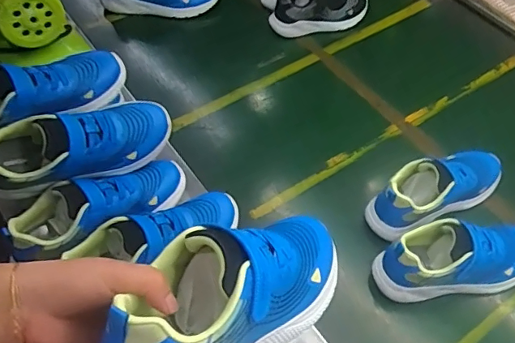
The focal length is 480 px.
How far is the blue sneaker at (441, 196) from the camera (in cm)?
75.7
